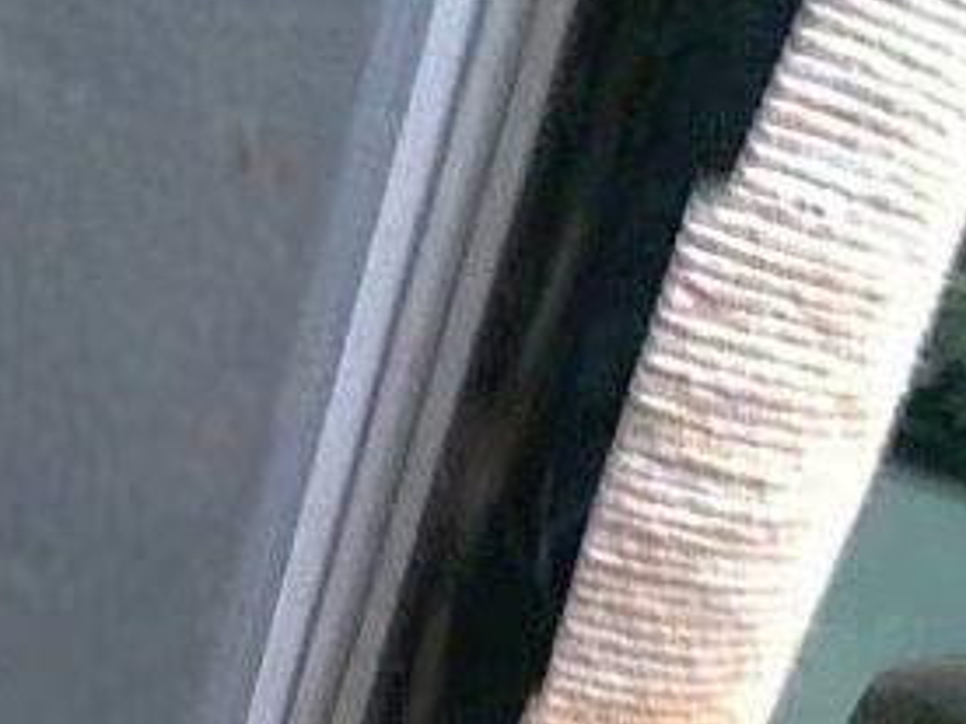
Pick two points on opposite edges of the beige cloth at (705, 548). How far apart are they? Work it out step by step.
Physical size: about 1.6 cm
Opposite edges: (601, 506), (818, 593)
Size in the image = sqrt((818 - 601)^2 + (593 - 506)^2) = 234 px
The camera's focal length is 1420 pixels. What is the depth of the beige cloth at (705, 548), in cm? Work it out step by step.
Distance from the camera = focal length * physical size / size in the image = 1420 * 1.6 / 234 = 9.7 cm
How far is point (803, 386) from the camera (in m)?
0.094
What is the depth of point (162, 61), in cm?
10.2
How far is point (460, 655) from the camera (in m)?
0.099
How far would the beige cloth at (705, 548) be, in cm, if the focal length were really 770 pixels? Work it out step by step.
Distance from the camera = focal length * physical size / size in the image = 770 * 1.6 / 234 = 5.3 cm
